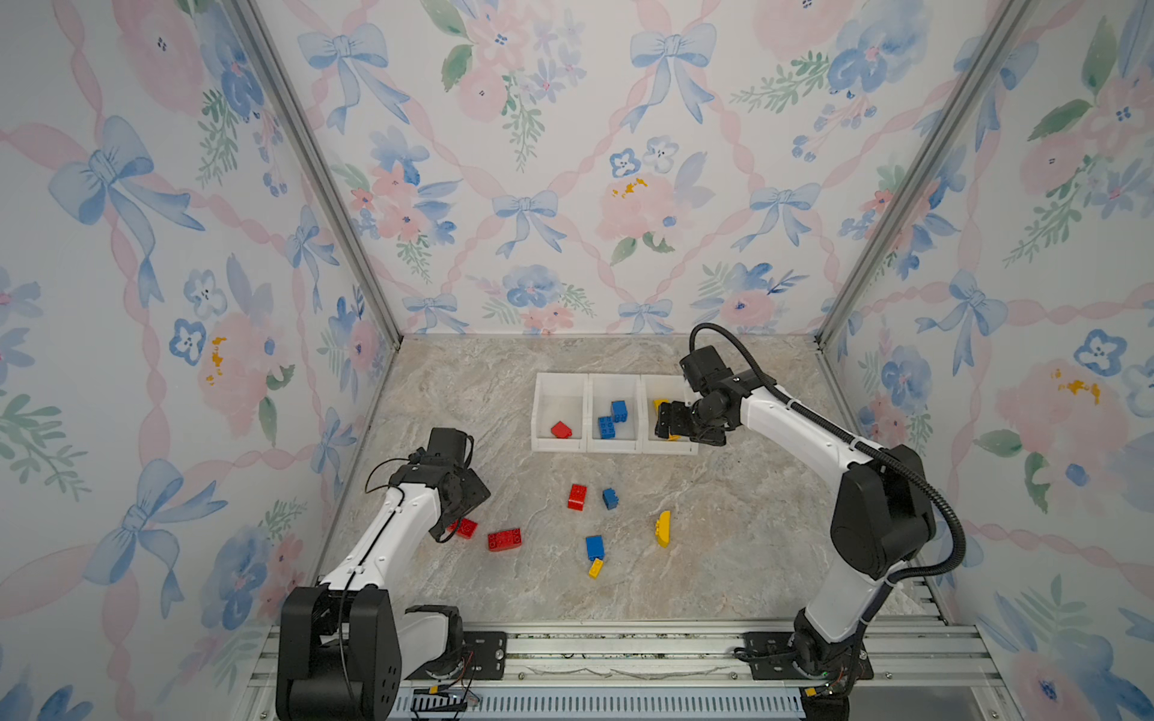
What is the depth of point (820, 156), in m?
0.898
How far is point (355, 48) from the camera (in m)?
0.758
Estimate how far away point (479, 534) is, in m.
0.888
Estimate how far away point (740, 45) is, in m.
0.766
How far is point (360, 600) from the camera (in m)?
0.420
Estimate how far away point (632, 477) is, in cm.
97.2
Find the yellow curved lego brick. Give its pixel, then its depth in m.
(664, 524), 0.876 m
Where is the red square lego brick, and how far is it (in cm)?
(577, 492), 93.1 cm
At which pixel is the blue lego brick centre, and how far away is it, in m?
(596, 546), 0.873 m
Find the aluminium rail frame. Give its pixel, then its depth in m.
(551, 675), 0.741 m
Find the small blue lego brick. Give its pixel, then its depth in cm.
(610, 497), 92.8 cm
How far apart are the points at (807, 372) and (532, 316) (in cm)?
73.8
